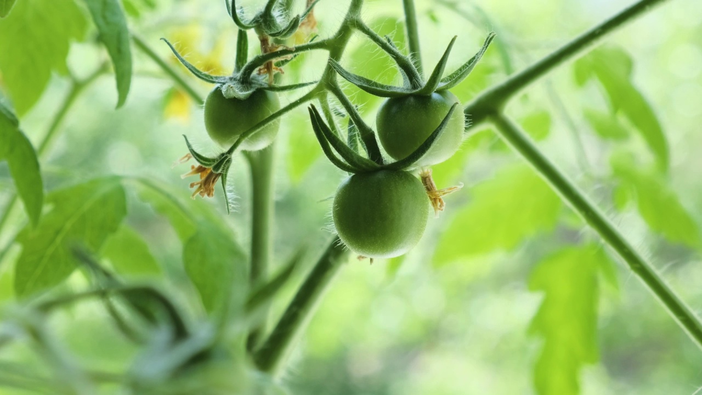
distance from camera to the thick green stem at <261, 223>? Roughly is fine.
It's 30cm away.

distance from camera to the round green tomato at <380, 213>? Roughly is fine.
It's 19cm away.

distance from camera to the serrated green leaf at <566, 316>? Roughly is fine.
It's 32cm away.

distance from camera to the tomato leaf at <500, 215>? Roughly is fine.
It's 36cm away.

distance from camera to the point at <377, 171>? Roughly is fine.
It's 20cm away.

